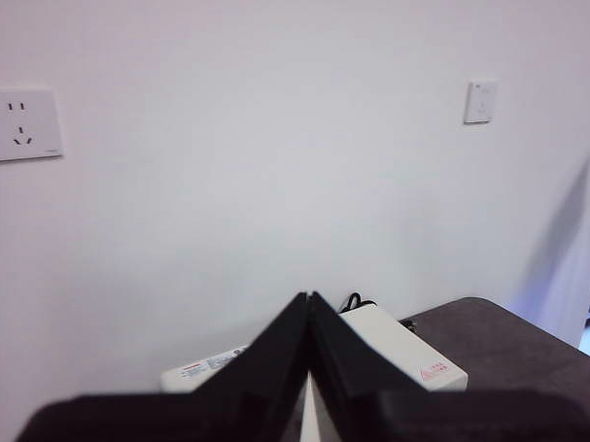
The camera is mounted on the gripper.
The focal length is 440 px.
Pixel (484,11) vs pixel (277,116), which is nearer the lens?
pixel (277,116)
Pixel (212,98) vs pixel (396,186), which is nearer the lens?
pixel (212,98)
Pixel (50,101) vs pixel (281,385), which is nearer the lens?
pixel (281,385)
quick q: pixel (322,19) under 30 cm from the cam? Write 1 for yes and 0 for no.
0
